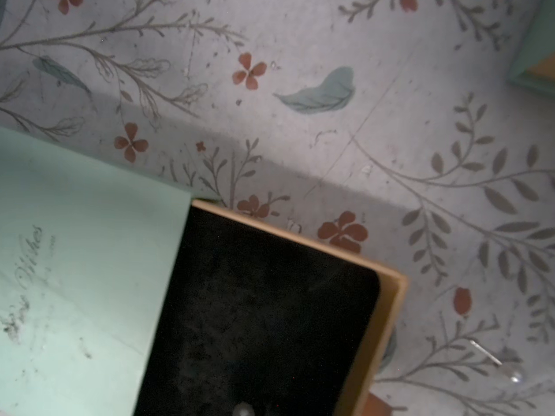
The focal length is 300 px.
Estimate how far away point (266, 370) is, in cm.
10.4
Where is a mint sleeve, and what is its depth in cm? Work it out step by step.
Pixel: (47, 286)
Edges: (1, 409), (71, 151)
Span in the image = √((71 − 1)² + (409 − 151)²) = 267 px
Real span ≈ 8.9 cm
Depth = focal length × real span / span in the image = 300 × 8.9 / 267 = 10.0 cm
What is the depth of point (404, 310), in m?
0.113
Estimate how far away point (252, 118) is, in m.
0.115
